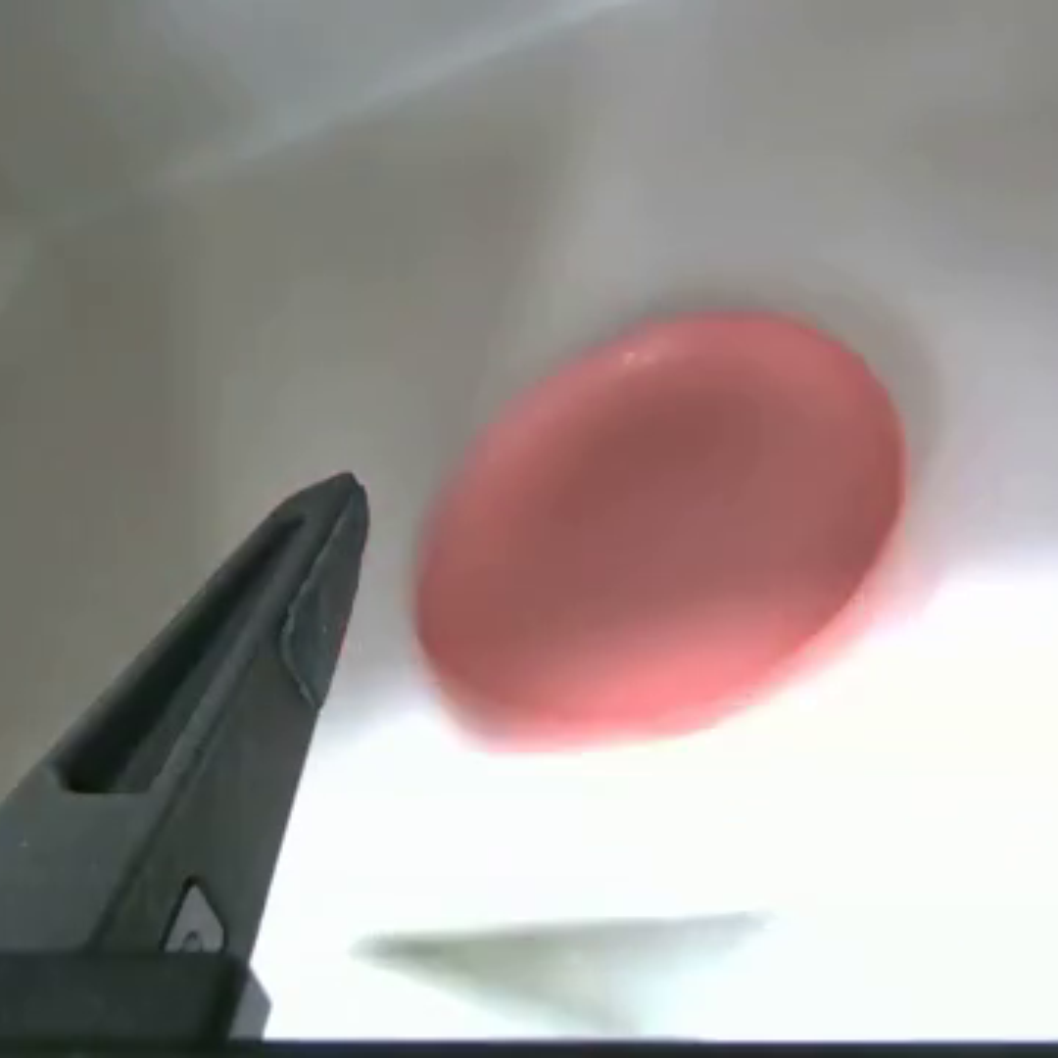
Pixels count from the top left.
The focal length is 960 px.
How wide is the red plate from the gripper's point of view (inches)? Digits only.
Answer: 6.4
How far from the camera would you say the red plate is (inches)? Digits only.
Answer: 11.6
